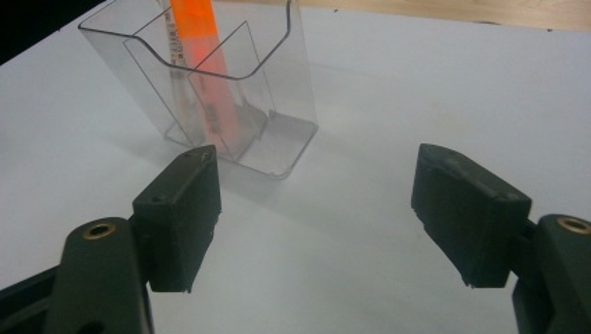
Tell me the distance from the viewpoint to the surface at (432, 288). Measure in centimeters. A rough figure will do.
Around 15 cm.
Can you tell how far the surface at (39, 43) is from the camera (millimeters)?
I'd estimate 437 mm.
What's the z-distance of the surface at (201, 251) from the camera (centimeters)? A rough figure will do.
Somewhere near 8 cm.
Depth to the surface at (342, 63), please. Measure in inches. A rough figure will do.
11 in from the camera.
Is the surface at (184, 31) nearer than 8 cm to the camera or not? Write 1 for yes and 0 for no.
0
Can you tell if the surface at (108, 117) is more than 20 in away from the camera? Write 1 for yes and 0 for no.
0
